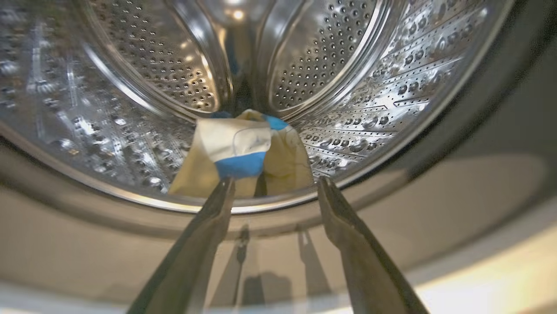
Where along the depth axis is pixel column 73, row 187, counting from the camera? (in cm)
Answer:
14.9 cm
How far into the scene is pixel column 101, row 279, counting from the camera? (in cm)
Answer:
11.7 cm
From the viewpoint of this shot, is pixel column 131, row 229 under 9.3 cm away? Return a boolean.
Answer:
false
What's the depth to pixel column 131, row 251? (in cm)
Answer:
13.6 cm
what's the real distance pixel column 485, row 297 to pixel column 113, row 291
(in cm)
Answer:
23.0 cm
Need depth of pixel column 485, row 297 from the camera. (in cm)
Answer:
12.9 cm
